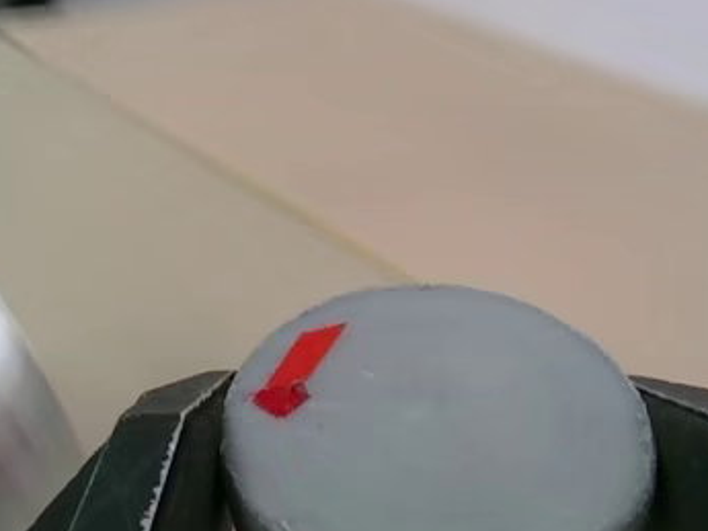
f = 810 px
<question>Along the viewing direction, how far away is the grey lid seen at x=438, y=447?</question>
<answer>Maybe 0.084 m.</answer>
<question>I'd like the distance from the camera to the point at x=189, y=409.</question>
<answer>Somewhere near 0.084 m.</answer>
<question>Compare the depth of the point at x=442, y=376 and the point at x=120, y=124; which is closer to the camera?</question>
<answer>Pretty sure it's the point at x=442, y=376.</answer>
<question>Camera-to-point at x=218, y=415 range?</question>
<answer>0.092 m or so.</answer>
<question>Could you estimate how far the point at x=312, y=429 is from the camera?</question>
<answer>0.087 m or so.</answer>
